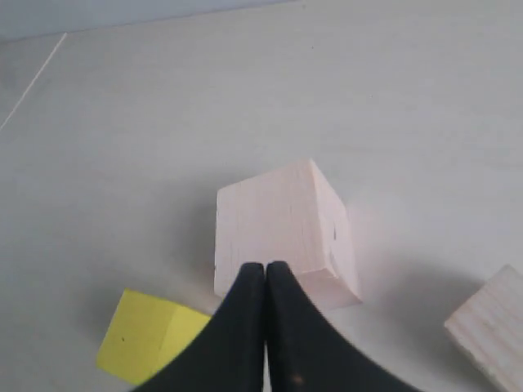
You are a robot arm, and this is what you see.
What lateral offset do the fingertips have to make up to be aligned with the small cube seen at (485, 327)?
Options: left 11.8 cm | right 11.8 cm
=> right 11.8 cm
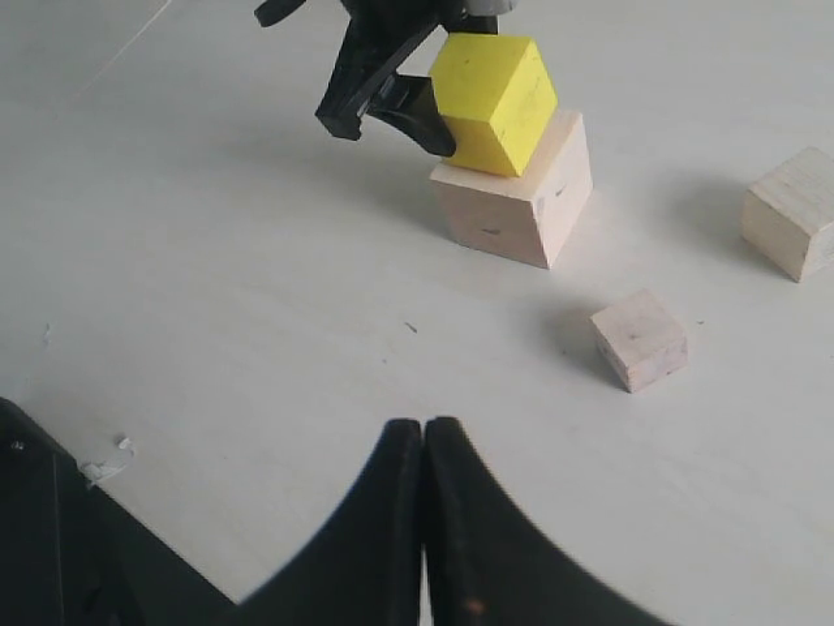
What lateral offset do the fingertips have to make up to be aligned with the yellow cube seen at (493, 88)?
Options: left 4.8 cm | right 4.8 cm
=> right 4.8 cm
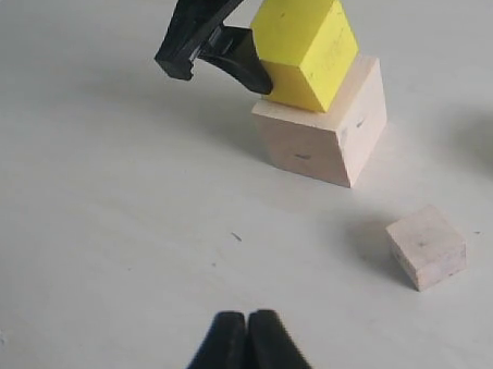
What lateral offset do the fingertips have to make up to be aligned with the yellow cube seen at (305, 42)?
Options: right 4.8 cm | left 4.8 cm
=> right 4.8 cm
